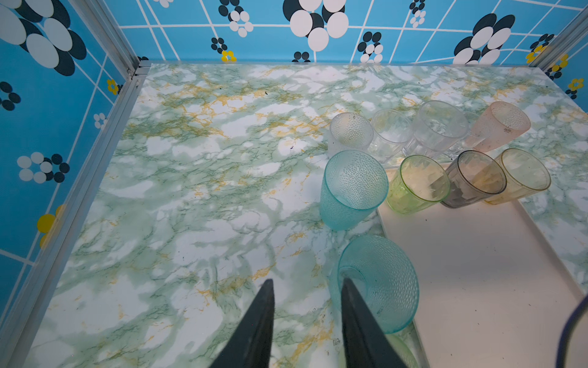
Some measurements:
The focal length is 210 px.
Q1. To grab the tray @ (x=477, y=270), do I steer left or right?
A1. Right.

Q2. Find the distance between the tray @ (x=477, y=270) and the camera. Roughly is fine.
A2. Approximately 318 millimeters.

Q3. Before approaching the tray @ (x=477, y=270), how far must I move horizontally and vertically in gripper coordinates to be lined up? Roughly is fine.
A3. 265 millimeters to the right; 185 millimeters down.

